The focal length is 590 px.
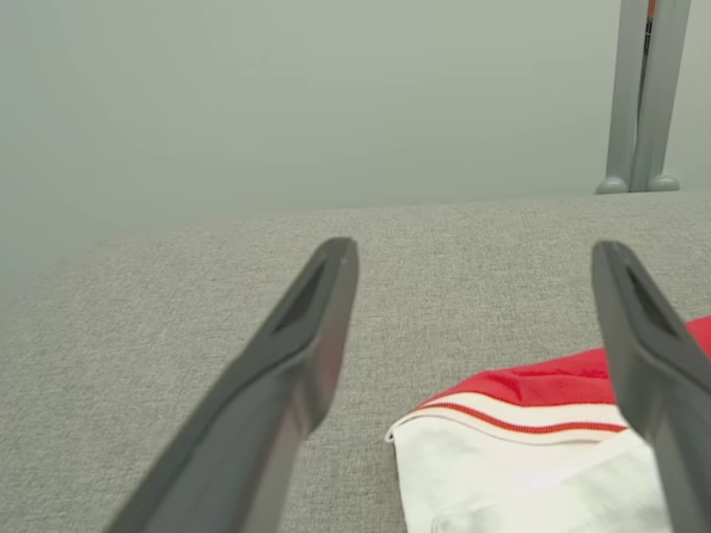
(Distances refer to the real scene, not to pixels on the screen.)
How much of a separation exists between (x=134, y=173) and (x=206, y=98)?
0.494ft

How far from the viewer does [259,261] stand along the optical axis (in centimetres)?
40.2

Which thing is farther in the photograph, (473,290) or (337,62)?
(337,62)

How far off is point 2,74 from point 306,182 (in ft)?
1.23

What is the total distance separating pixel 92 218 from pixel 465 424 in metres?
0.74

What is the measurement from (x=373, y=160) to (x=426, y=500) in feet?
1.87

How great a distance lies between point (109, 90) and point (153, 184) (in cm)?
12.7

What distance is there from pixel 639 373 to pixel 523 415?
0.526ft

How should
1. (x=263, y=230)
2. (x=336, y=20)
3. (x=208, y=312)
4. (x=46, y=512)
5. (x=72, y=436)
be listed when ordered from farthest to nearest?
(x=336, y=20) → (x=263, y=230) → (x=208, y=312) → (x=72, y=436) → (x=46, y=512)

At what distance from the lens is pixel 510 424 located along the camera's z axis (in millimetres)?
228

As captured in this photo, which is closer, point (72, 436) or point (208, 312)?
point (72, 436)

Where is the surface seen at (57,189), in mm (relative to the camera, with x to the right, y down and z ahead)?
(-383, -103, 827)

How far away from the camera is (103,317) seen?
37.9 cm

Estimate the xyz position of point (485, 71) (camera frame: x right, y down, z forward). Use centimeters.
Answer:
(15.1, -22.9, 65.6)

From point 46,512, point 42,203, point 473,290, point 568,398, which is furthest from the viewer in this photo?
point 42,203

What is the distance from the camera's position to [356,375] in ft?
0.96

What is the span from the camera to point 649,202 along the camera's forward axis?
1.305ft

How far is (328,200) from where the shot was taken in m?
0.78

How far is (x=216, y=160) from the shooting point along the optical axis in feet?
2.53

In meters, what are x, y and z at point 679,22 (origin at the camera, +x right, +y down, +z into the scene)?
(0.362, -0.276, 0.591)

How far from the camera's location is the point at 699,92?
630 millimetres

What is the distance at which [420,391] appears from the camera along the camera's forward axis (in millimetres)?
276

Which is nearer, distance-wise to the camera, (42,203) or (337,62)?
(337,62)
